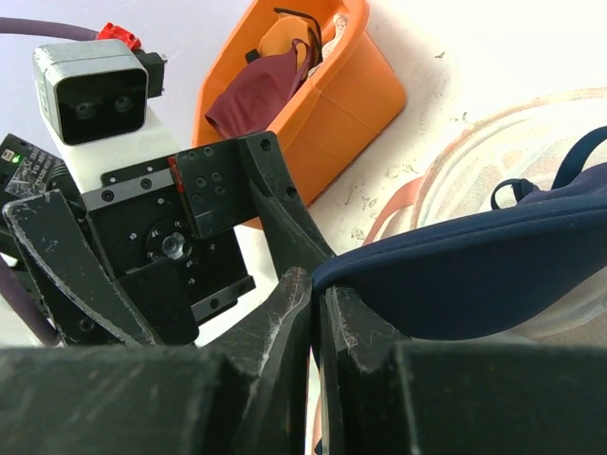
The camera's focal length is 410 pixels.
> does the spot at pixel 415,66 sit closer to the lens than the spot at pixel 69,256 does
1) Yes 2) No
2
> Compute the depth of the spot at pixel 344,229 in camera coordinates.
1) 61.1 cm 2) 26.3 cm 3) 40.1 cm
3
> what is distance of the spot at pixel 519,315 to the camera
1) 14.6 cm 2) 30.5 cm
1
